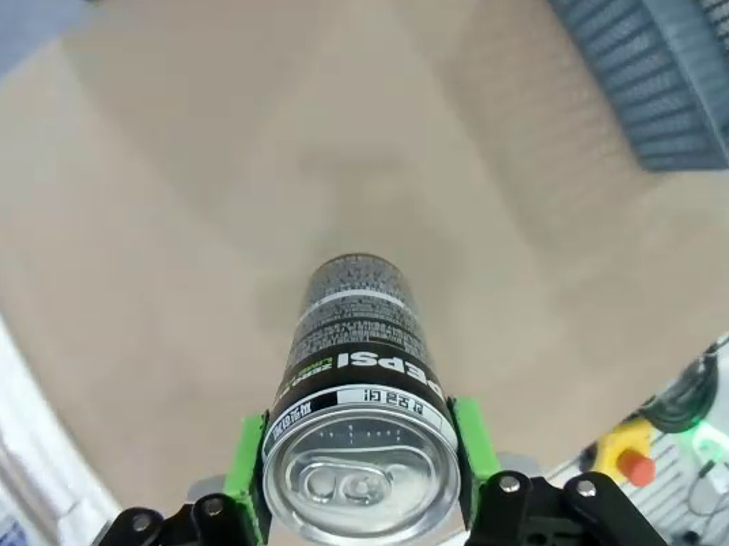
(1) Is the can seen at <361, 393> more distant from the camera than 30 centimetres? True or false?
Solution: false
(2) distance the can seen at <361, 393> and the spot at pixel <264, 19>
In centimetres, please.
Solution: 36.1 centimetres
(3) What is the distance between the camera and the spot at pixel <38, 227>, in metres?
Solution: 0.363 metres
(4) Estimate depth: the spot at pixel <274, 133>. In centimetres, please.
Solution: 38.0 centimetres
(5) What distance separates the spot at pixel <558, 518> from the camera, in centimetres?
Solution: 9.4 centimetres
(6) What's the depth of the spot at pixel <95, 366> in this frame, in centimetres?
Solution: 37.6 centimetres
